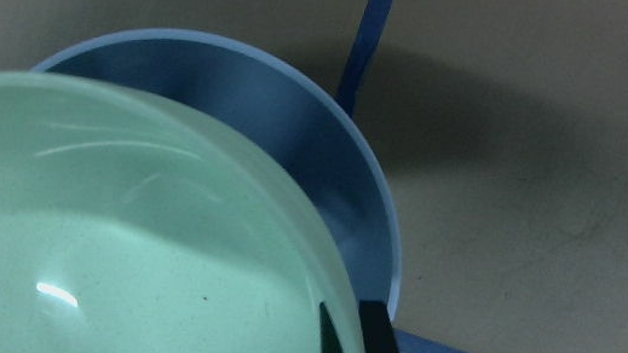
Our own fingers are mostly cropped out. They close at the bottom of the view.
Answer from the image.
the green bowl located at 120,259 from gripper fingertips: 8.8 centimetres.
